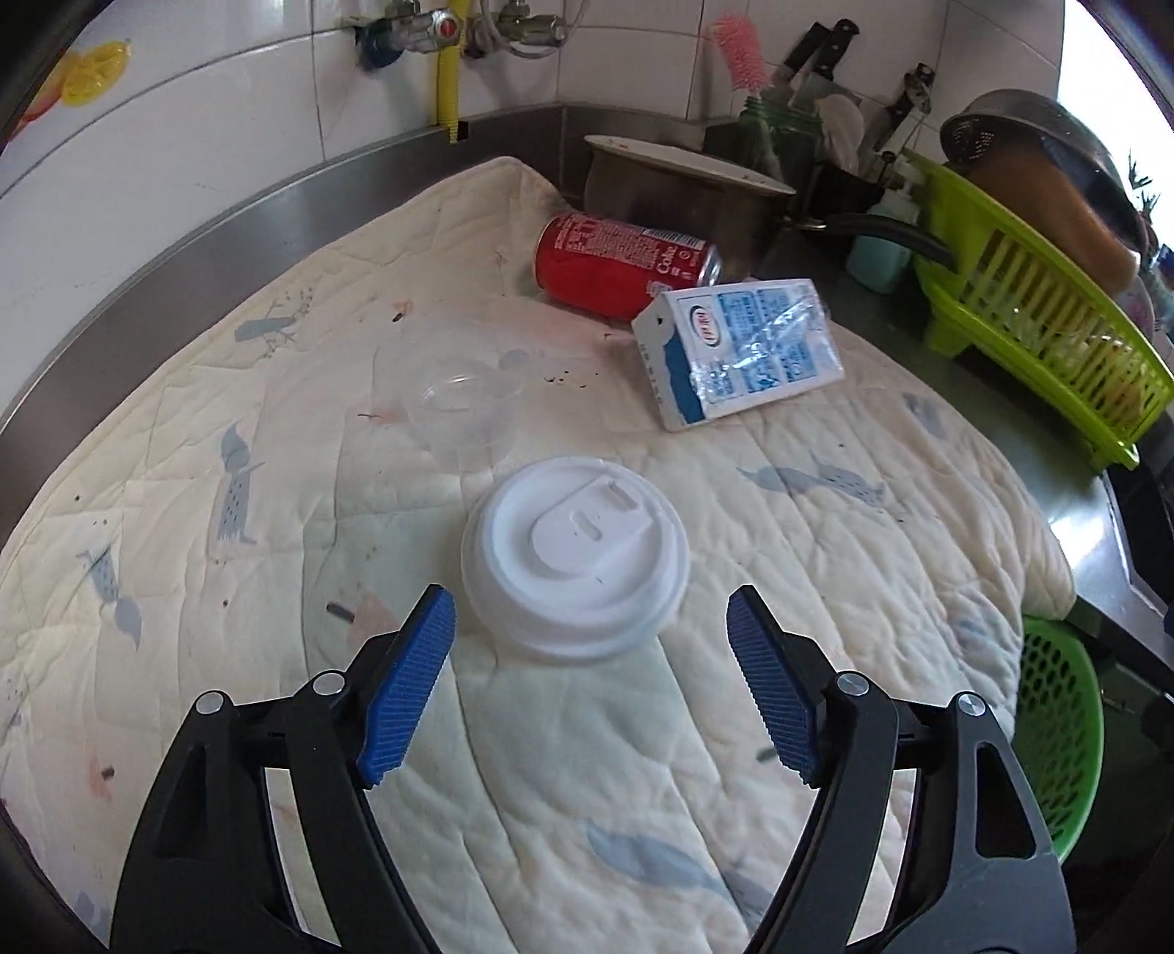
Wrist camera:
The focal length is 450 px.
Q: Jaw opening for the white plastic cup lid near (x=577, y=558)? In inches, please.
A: 3.6 in
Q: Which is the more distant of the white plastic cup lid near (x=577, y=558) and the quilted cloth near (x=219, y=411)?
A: the quilted cloth
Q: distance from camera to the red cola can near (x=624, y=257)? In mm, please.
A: 240 mm
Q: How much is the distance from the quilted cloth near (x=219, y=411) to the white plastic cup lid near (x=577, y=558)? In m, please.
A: 0.235 m
